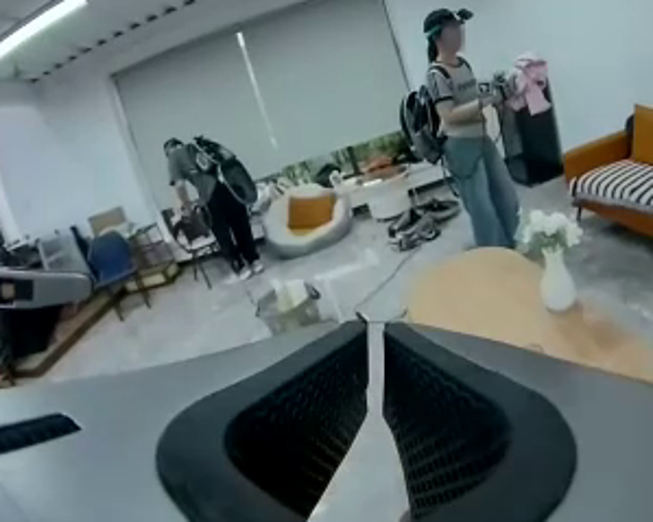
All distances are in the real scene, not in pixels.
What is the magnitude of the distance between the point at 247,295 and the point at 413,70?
2879mm

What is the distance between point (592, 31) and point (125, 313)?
487.9 cm

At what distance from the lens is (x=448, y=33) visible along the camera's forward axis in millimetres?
1283

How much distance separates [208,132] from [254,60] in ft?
3.291

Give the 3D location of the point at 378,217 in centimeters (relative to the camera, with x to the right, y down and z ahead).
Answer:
(53.4, -43.6, 335.2)

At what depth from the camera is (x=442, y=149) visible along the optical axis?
5.304 ft

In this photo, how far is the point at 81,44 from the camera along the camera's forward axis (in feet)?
9.291

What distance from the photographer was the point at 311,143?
3667 millimetres

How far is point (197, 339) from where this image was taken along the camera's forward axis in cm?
247.1

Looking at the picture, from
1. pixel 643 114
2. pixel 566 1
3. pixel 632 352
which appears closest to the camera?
pixel 632 352

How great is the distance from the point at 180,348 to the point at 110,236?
5.459 ft

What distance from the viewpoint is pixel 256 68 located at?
330.4 centimetres

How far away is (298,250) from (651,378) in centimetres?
289.5

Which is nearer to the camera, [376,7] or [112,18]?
[112,18]

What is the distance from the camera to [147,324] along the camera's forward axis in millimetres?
2948

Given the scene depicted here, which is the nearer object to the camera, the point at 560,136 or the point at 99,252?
the point at 560,136

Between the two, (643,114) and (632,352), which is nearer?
(632,352)

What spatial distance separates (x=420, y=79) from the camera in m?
3.166

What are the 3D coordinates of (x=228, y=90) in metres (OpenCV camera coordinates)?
(-1.190, -1.884, 3.413)

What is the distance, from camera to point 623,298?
1.247 metres

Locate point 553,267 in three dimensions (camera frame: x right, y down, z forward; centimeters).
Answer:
(63.6, 5.0, 82.5)

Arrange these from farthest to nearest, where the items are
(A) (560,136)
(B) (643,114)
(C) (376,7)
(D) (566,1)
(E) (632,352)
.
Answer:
(C) (376,7), (A) (560,136), (D) (566,1), (B) (643,114), (E) (632,352)

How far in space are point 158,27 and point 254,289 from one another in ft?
10.088
